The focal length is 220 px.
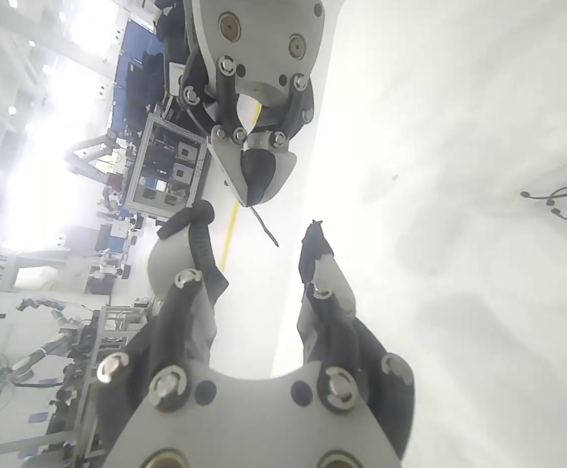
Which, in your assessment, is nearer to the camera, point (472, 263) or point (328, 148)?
point (472, 263)

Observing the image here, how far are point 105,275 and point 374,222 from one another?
21.188 feet

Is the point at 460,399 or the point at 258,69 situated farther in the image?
the point at 460,399

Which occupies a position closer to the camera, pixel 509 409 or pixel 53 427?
pixel 509 409

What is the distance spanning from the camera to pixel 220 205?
98.70 inches

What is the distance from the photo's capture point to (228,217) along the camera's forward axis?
7.524ft

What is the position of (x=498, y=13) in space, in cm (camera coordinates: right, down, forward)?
(25.5, -26.5, 30.3)

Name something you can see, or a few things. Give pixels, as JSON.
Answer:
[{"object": "zip tie", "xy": [264, 228]}]

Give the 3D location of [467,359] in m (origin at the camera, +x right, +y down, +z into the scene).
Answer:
(0.185, 0.128, 0.255)

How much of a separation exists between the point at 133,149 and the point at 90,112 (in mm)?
2432

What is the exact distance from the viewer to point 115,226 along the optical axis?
4.867m

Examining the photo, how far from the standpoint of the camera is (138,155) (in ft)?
8.734

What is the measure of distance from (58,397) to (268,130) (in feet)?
15.023

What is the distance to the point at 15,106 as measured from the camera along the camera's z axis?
389.4cm

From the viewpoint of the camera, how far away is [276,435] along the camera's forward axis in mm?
54

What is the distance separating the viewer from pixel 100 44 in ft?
12.388

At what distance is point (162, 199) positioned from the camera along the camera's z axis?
2834 millimetres

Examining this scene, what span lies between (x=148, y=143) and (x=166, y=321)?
3.390 meters
